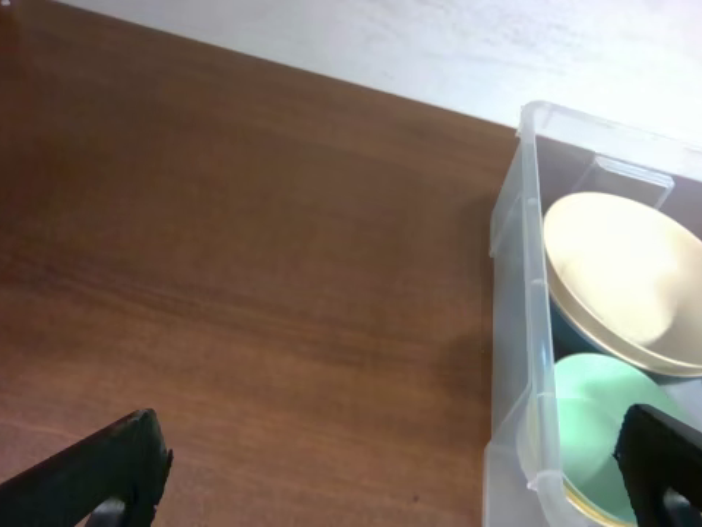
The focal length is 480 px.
Along the viewing direction, how far away is point (512, 100)? Measure in mm. Tell me briefly.
The depth is 633 mm.
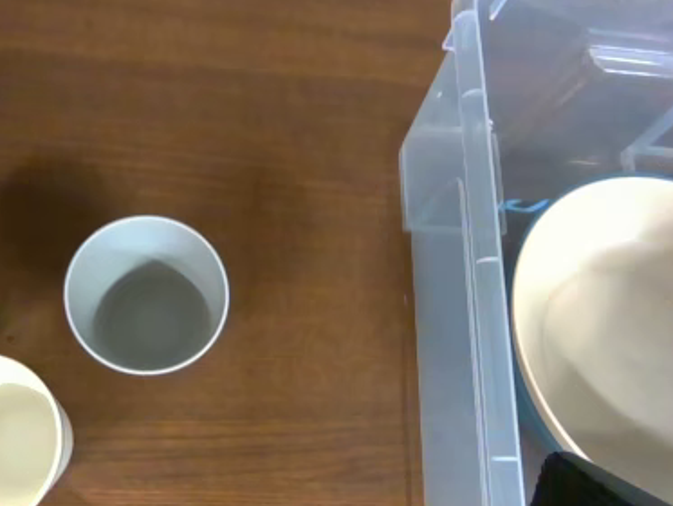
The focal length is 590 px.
Along the viewing direction, how far away is point (244, 183)? Measure in mm. Tell me briefly.
The depth is 388 mm.
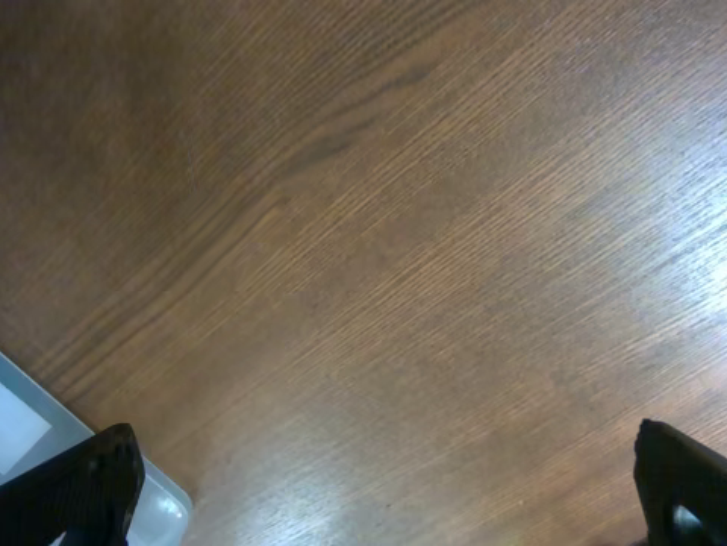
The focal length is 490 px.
Along the viewing direction, how far away is point (441, 99)? Measure in mm. Tell me briefly.
The depth is 237 mm.
